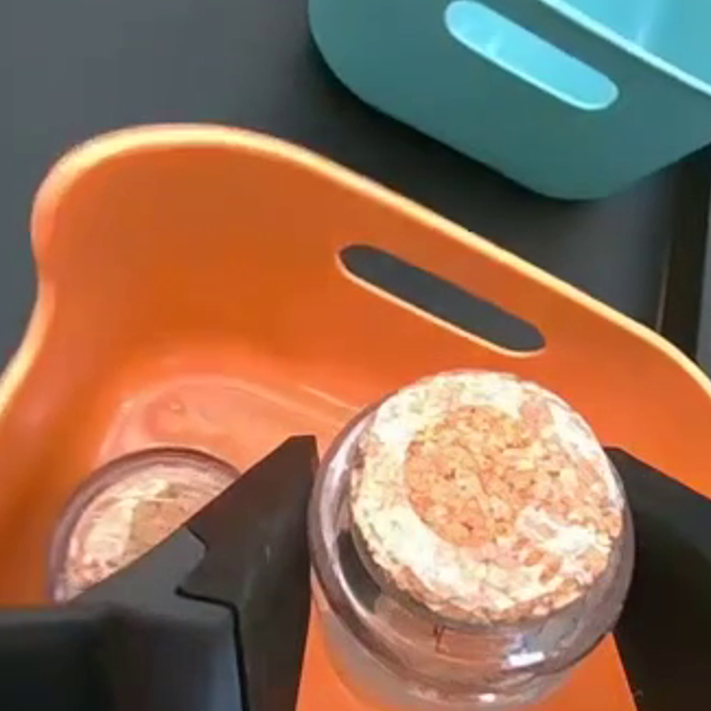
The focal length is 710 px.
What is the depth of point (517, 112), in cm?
20.0
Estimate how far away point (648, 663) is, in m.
0.08
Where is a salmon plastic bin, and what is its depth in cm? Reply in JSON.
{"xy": [211, 344], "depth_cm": 18.0}
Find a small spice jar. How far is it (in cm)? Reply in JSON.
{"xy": [469, 499], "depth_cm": 7.6}
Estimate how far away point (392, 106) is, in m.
0.22
